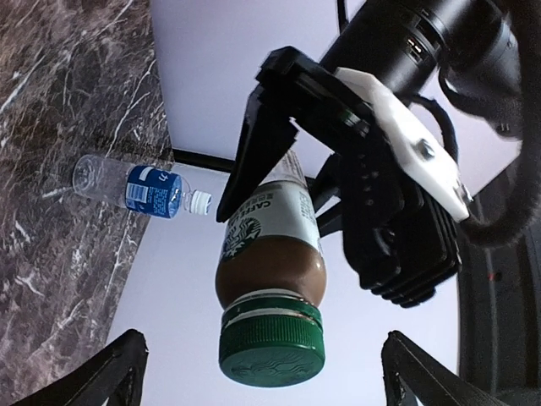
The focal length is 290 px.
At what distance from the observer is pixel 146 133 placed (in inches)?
22.82

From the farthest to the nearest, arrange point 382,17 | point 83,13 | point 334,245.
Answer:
1. point 334,245
2. point 83,13
3. point 382,17

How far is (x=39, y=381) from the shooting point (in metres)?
0.297

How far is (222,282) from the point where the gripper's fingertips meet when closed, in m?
0.037

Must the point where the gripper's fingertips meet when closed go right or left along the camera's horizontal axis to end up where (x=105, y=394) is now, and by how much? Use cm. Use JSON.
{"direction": "left", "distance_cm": 4.7}

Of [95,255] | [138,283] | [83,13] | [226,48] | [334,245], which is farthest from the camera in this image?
[334,245]

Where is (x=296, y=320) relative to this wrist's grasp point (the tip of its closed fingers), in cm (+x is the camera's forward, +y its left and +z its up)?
(0.3, -1.2, 1.1)

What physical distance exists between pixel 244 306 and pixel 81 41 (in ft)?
1.269

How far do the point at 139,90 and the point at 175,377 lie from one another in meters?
0.617

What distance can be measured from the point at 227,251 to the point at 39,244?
1.092 ft

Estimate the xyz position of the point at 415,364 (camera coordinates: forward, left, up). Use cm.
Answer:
(6.9, -4.6, -4.8)

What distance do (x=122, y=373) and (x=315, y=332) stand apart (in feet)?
0.225

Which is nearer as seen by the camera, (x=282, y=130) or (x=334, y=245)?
(x=282, y=130)

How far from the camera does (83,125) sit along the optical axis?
354 mm

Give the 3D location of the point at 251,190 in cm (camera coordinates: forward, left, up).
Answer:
(15.2, 0.6, 0.7)

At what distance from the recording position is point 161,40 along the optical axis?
52.5cm

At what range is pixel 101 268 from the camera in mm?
490

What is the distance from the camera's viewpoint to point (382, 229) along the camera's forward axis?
6.9 cm

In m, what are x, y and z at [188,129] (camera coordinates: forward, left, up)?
(0.768, 0.206, 0.205)

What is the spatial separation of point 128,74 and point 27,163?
0.844 feet

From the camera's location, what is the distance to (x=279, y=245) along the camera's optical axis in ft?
0.390

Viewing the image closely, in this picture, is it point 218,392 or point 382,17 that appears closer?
point 382,17

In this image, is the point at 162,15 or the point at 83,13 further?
the point at 162,15

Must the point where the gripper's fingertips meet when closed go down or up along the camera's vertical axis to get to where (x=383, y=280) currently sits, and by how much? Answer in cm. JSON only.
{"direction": "up", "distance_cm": 3.3}

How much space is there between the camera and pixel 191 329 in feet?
2.044

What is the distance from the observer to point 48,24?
8.65 inches

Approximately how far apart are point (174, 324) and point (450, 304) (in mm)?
782
